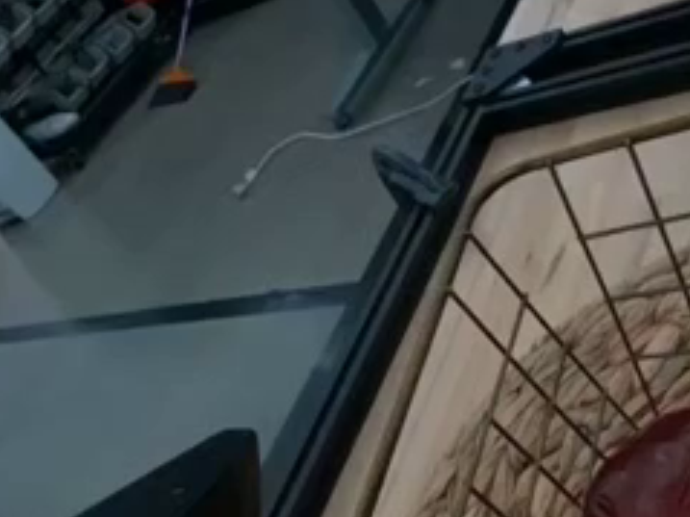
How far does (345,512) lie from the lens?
0.440m

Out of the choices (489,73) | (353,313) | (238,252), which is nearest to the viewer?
(353,313)

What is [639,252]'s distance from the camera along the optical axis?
0.460 metres

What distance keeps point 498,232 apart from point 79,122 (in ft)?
11.683

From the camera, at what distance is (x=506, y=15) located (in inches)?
112.00

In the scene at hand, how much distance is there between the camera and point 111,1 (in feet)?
13.456

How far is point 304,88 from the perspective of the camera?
10.687 ft

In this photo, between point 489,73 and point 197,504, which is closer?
point 197,504

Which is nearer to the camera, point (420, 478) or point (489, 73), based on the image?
point (420, 478)

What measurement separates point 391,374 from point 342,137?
233.3 centimetres

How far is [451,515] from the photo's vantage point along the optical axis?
1.305 feet

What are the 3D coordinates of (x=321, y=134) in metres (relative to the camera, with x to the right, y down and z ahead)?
(-0.061, -0.371, 2.878)

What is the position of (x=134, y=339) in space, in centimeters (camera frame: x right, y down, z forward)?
(-55.8, 22.1, 256.5)

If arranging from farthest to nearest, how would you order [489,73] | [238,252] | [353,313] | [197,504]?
[238,252] > [489,73] > [353,313] > [197,504]

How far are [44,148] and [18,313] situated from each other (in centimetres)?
92.1

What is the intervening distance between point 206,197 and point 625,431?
8.894 ft

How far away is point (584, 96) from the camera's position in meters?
0.577

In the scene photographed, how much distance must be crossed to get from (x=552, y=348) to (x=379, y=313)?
11.7cm

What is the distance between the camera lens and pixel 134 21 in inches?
161.51

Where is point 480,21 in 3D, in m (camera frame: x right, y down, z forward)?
(0.426, -0.728, 2.909)

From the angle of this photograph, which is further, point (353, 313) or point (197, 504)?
point (353, 313)

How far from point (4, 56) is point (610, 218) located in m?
3.627

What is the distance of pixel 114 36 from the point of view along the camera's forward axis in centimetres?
405.8
